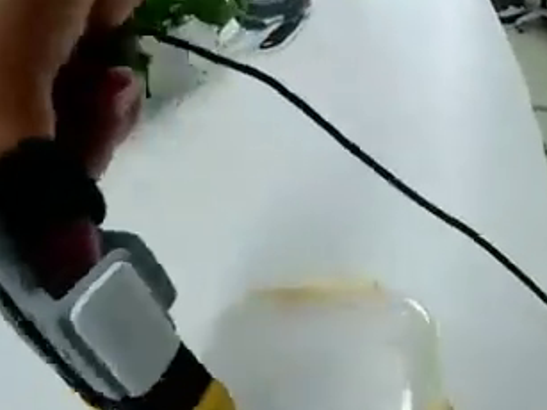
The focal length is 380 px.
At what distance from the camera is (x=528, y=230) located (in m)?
0.235

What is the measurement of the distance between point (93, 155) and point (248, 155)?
311 mm

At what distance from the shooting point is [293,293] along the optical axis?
0.878 feet

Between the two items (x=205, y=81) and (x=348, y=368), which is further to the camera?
(x=205, y=81)

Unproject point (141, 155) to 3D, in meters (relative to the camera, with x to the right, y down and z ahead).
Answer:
(-0.187, -0.076, 0.513)

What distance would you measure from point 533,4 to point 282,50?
2846mm

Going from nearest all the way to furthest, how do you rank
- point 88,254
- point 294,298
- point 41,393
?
point 88,254, point 294,298, point 41,393

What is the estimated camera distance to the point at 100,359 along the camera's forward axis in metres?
0.073

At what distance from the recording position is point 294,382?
219 mm

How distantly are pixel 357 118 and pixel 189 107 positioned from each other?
11.04 inches

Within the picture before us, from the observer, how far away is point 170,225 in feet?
1.233

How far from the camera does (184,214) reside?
378mm

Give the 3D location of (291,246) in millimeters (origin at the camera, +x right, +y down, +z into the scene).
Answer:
(14, 33, 298)

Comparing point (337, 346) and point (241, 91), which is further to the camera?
point (241, 91)

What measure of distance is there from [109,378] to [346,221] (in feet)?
0.796

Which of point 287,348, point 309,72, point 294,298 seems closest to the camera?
point 287,348

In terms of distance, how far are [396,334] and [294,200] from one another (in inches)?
6.09

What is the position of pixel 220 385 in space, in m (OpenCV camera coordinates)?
(-0.018, 0.054, 0.106)

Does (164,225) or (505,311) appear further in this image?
(164,225)

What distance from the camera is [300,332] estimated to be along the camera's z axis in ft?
0.797

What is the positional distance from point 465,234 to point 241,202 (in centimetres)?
20.2

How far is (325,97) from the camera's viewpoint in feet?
1.467

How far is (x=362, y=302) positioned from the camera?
24.2 cm
